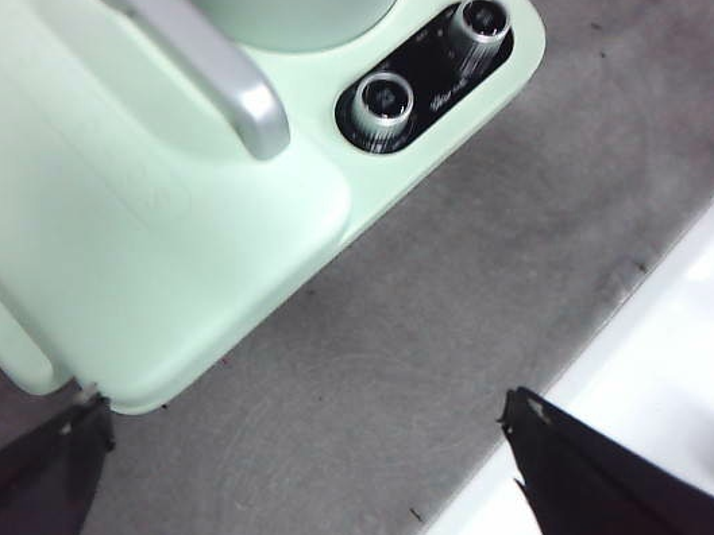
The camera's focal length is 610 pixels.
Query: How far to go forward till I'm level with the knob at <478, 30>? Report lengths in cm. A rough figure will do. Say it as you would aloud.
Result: Twenty-eight centimetres
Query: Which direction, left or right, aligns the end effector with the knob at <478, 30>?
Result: Right
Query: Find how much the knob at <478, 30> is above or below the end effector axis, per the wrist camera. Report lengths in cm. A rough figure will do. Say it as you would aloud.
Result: Seven centimetres up
